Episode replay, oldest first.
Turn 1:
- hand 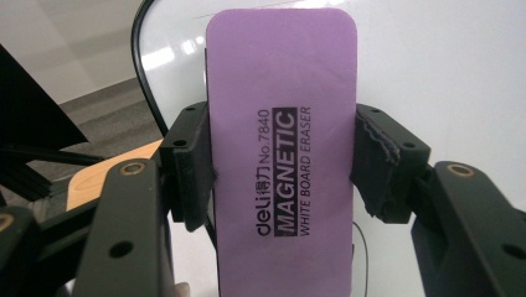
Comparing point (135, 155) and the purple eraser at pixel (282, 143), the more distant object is point (135, 155).
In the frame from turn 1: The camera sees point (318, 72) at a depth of ten centimetres.
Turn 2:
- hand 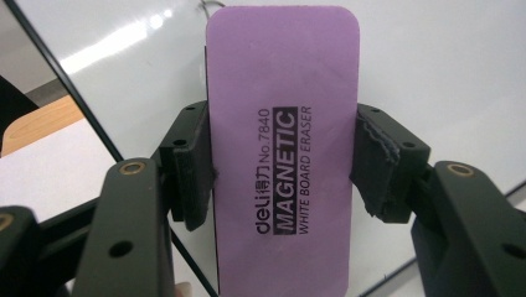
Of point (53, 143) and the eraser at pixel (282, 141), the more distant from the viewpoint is point (53, 143).
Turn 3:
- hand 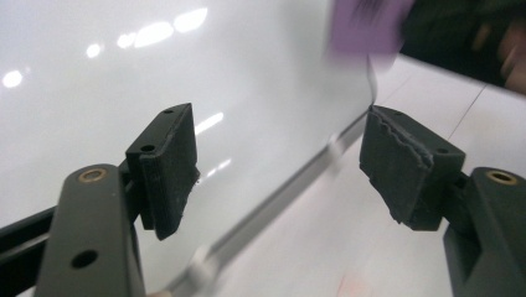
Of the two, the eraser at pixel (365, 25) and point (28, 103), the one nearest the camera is point (28, 103).
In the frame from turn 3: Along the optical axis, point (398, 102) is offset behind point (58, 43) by twenty-four centimetres.
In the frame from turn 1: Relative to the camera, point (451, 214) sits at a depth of six centimetres.
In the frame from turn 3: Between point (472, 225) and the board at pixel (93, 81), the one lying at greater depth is the board at pixel (93, 81).
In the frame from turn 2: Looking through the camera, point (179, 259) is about twenty-one centimetres away.
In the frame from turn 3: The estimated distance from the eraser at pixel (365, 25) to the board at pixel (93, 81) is eighteen centimetres.
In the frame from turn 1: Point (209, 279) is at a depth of twenty-seven centimetres.
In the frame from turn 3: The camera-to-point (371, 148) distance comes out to ten centimetres.
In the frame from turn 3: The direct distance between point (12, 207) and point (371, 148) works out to eighteen centimetres.
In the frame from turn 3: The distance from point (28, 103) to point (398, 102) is forty-one centimetres.
